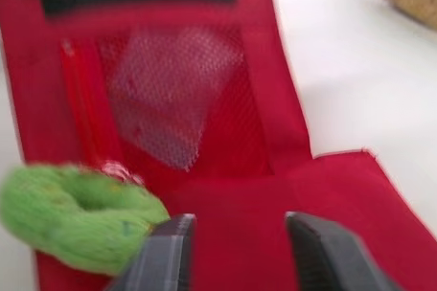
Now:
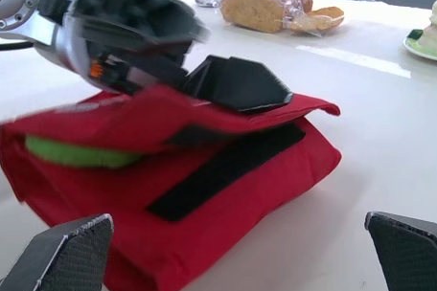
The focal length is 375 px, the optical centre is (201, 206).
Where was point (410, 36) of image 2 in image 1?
out of view
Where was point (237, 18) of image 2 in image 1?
[401, 0]
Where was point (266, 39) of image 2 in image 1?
out of view
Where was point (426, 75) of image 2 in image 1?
out of view
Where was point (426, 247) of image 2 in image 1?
on the gripper
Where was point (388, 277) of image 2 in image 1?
on the gripper
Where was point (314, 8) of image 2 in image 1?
out of view
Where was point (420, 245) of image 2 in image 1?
on the gripper
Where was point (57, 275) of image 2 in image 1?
on the gripper
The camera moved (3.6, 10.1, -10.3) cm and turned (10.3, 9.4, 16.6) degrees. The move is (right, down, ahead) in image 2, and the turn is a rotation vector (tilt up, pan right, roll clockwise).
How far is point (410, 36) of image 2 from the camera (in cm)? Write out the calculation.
Match in image 1: out of view, so can't triangulate
Estimated depth ≈ 49.9 cm
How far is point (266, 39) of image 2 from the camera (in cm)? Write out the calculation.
Match in image 1: out of view, so can't triangulate
Estimated depth ≈ 56.7 cm
